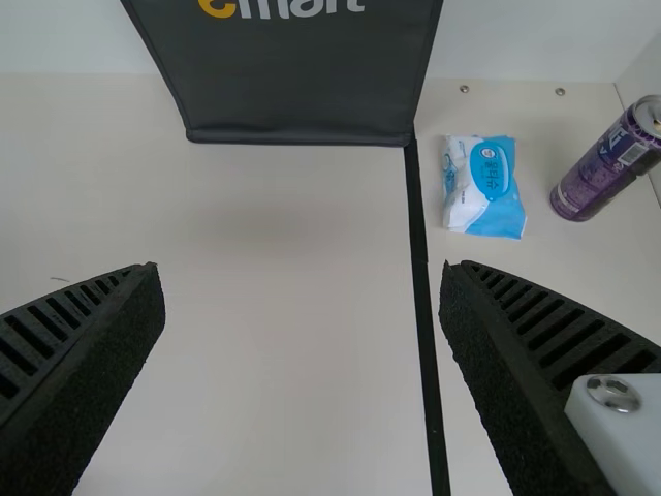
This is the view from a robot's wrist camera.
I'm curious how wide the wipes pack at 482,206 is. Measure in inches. Just about 3.2 inches.
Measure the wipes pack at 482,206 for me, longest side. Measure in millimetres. About 118 millimetres.
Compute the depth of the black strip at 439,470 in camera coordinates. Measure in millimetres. 382 millimetres.
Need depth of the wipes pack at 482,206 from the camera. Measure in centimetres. 44.8 centimetres.
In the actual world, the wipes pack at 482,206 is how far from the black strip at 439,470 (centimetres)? Roughly 27.4 centimetres.
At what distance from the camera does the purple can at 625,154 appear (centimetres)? Its depth is about 38.8 centimetres.
